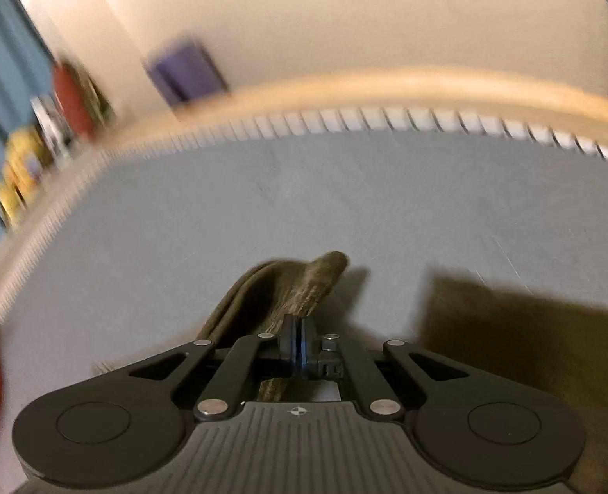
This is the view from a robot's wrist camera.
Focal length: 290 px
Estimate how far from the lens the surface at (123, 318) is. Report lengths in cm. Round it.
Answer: About 28 cm
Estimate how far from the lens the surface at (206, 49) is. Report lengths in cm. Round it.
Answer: About 77 cm
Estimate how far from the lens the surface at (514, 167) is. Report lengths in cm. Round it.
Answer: About 19 cm
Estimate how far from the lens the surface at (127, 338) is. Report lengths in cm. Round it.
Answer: About 26 cm
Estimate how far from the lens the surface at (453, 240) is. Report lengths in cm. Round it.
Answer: About 18 cm
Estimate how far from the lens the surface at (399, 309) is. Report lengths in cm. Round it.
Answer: About 17 cm
